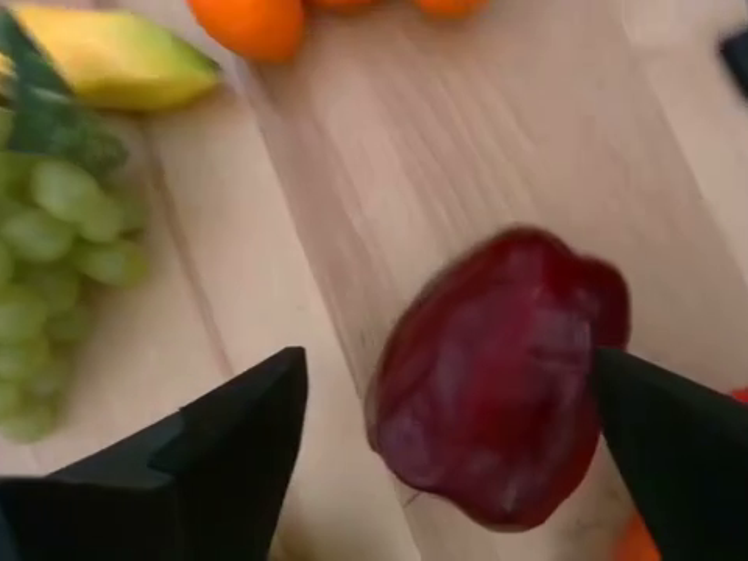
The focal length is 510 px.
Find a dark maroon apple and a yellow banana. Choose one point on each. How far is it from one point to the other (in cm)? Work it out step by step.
Dark maroon apple: at (497, 374), depth ~ 13.6 cm
Yellow banana: at (69, 56), depth ~ 17.5 cm
Difference in the image plane ~ 17.6 cm
Depth difference = 17.5 - 13.6 = 3.9 cm
Distance = sqrt(difference in the image plane**2 + depth difference**2) = sqrt(17.6**2 + 3.9**2) = 18.0 cm
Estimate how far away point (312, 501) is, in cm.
18.3
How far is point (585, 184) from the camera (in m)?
0.185
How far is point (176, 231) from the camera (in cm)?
19.7
